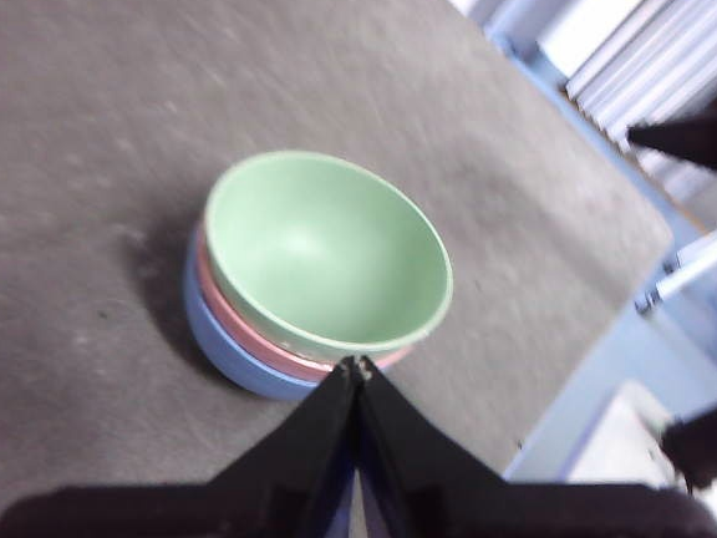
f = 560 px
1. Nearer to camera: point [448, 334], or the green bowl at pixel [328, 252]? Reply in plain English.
Going with the green bowl at pixel [328, 252].
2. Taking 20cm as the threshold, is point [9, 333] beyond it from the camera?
Yep
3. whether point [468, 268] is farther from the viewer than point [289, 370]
Yep
